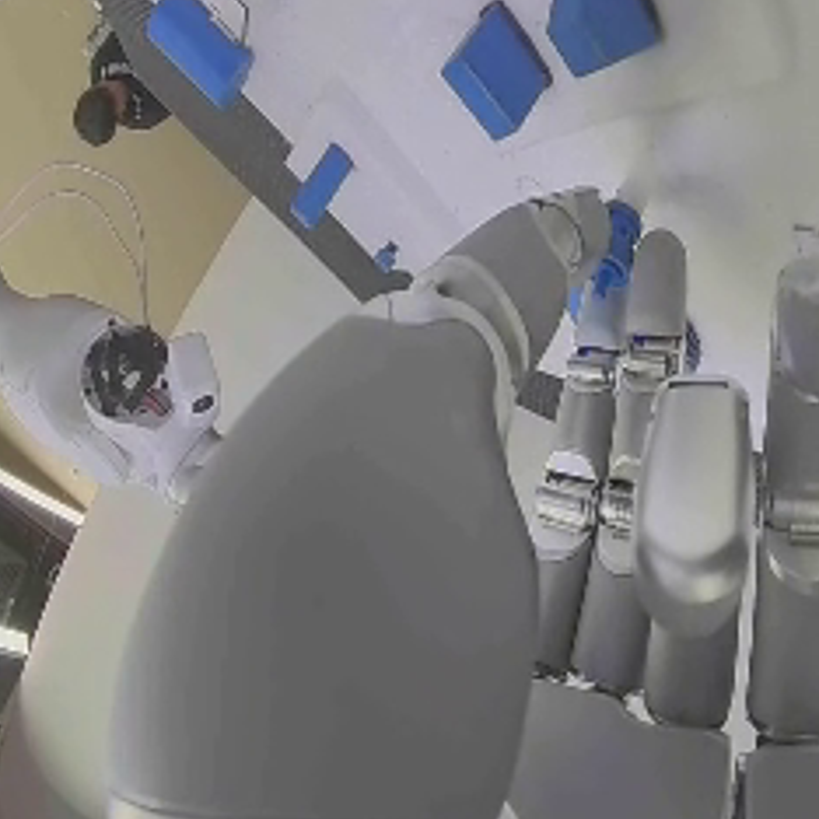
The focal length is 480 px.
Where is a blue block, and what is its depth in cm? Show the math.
Position in the image: (498, 75)
Opposite edges: (470, 36), (527, 111)
Size in the image = √((527 - 470)² + (111 - 36)²) = 94 px
True size ≈ 2.0 cm
Distance = focal length · true size / size in the image = 480 · 2.0 / 94 = 10.2 cm
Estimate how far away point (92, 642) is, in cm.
110.3
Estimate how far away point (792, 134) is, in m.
0.083
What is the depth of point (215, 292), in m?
1.659
